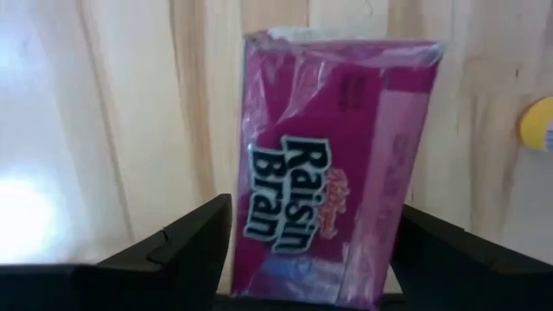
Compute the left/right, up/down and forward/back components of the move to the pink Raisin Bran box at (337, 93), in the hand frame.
0.2 cm right, 4.8 cm up and 3.8 cm back
